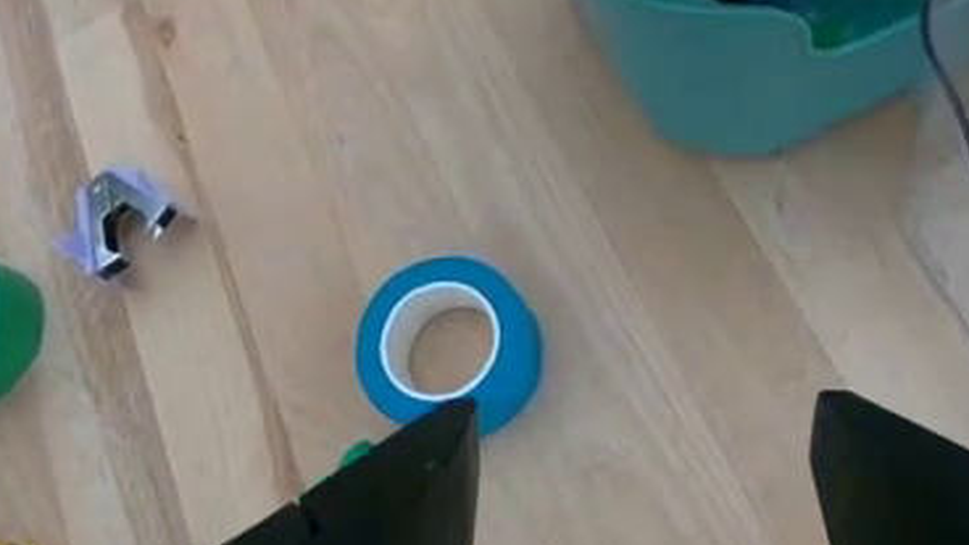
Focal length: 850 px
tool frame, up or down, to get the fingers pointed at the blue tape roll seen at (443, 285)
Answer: down
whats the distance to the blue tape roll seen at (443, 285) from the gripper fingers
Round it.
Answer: ~8 inches
